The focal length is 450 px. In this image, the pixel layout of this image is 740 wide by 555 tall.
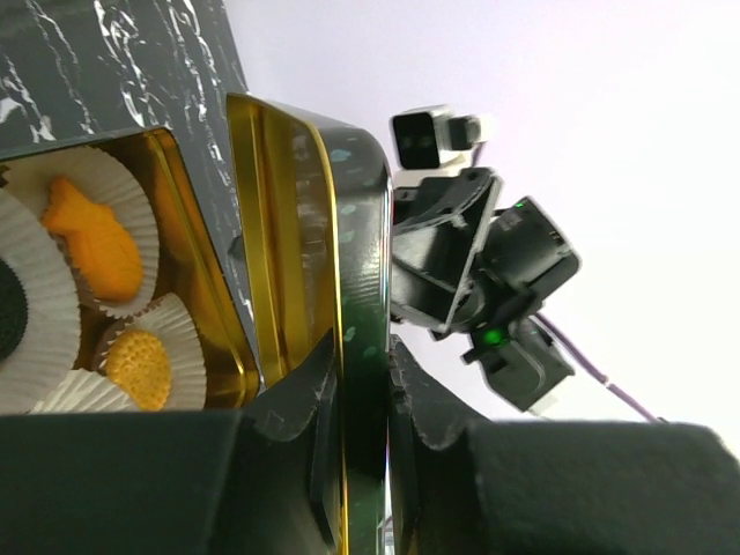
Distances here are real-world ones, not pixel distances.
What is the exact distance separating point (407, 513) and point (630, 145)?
0.669m

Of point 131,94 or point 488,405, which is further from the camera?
point 488,405

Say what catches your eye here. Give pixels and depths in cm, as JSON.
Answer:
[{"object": "cookies", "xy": [98, 243], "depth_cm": 21.6}, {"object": "lid", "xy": [348, 231], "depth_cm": 9.7}, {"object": "white paper cups", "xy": [46, 301], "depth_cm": 18.0}]

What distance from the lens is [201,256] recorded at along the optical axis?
26.5 cm

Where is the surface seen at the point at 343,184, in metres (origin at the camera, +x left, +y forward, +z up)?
(0.006, 0.096, 0.021)

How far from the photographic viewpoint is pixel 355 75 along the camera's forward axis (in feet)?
1.916

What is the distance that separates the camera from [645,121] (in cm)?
58.4

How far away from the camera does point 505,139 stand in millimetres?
607

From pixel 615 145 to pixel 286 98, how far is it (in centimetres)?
44.4

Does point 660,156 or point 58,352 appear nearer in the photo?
point 58,352

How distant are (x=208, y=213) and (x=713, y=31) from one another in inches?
24.54

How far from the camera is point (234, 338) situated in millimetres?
289

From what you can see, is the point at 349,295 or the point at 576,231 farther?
the point at 576,231

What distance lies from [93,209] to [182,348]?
0.095 metres

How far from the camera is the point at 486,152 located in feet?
2.013

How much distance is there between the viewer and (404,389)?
93 millimetres

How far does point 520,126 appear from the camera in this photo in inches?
23.65

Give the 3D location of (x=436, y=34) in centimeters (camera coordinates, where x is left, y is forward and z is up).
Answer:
(-8.1, 56.2, 31.1)
